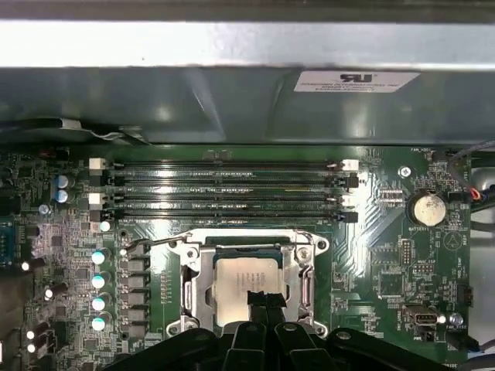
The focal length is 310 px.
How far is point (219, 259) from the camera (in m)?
0.188
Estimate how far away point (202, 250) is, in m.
0.189
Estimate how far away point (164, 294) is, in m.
0.196
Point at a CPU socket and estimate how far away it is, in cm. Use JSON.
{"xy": [227, 263], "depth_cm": 18.8}
